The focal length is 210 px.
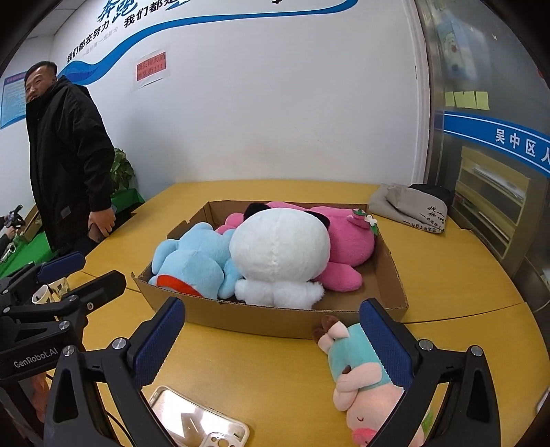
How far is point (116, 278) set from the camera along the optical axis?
0.116m

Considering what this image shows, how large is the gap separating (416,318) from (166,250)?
0.492 metres

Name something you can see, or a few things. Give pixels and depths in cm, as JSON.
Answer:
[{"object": "pig plush", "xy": [361, 378], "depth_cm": 17.0}]

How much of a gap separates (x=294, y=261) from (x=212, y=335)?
18.7 centimetres

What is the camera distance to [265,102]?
0.822 m

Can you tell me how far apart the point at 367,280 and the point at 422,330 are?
158 mm

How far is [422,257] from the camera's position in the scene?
1.478 feet

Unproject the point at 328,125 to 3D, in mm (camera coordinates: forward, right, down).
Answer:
(834, 253, -507)

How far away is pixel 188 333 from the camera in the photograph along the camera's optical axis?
31.8cm

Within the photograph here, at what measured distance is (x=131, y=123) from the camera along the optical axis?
94.2 cm

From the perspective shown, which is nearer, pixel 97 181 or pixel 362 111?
pixel 97 181

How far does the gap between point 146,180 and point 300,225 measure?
1228 mm

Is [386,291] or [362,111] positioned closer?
[386,291]

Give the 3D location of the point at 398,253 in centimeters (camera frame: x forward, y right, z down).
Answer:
(47.5, 32.8, 4.0)

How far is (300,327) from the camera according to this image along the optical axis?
28.2 cm

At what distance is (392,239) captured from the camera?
527 millimetres

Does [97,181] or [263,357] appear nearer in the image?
[263,357]

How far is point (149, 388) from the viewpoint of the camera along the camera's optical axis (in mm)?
219
